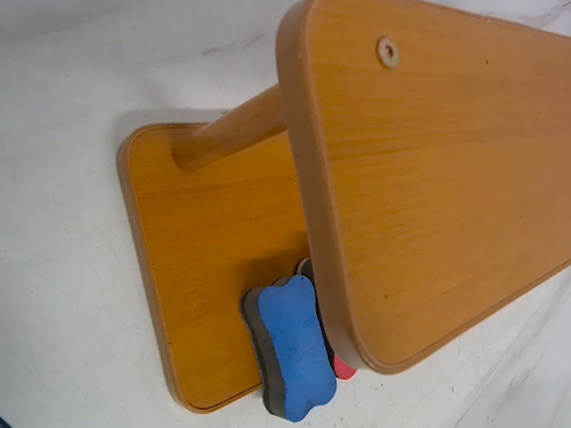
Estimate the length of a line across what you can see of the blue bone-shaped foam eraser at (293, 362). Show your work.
Real size ≈ 6.9 cm
Edges: (274, 284), (306, 414)
Apparent size = √((306 - 274)² + (414 - 284)²) = 134 px
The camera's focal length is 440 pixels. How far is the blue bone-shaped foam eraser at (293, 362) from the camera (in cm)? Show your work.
Depth = focal length × real size / apparent size = 440 × 6.9 / 134 = 22.7 cm
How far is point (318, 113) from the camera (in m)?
0.106
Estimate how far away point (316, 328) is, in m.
0.249
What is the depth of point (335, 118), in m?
0.109
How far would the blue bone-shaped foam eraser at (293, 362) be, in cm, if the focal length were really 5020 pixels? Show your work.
Depth = focal length × real size / apparent size = 5020 × 6.9 / 134 = 258.5 cm
